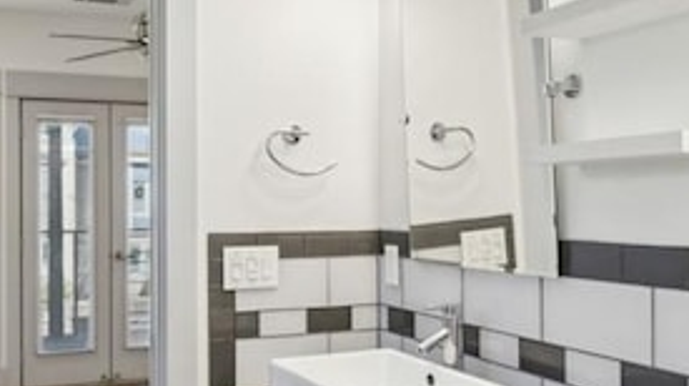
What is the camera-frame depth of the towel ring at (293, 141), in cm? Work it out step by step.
Opposite edges: (275, 130), (317, 177)
Actual span parallel to the image plane ≈ 18.6 cm
Apparent span = √((317 - 275)² + (177 - 130)²) = 63 px
Focal length ≈ 830 px
Distance = focal length · actual span / apparent span = 830 · 18.6 / 63 = 245.0 cm
